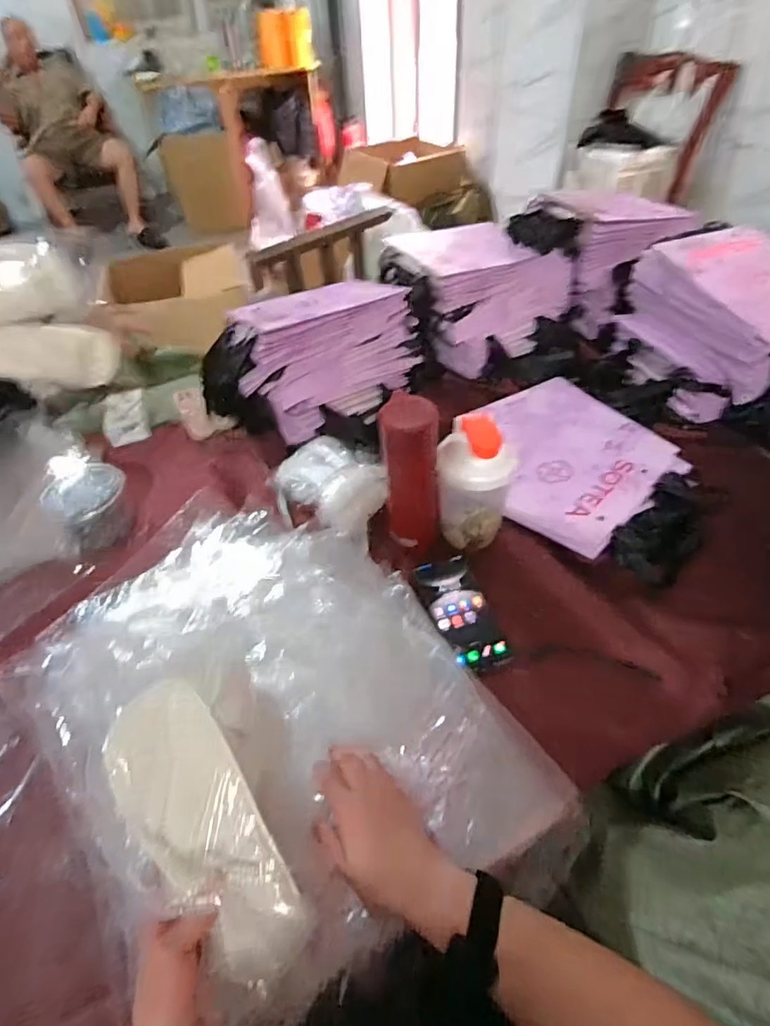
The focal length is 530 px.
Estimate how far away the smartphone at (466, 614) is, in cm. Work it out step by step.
Edge pixels: (432, 562), (489, 669)
Actual size parallel to the image plane ≈ 15.2 cm
Apparent size = √((489 - 432)² + (669 - 562)²) = 121 px
Distance = focal length · actual size / apparent size = 530 · 15.2 / 121 = 66.6 cm
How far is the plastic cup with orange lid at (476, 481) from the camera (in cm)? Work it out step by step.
Edge pixels: (476, 412), (476, 549)
Actual size parallel to the image plane ≈ 17.6 cm
Apparent size = 549 - 412 = 137 px
Distance = focal length · actual size / apparent size = 530 · 17.6 / 137 = 68.1 cm
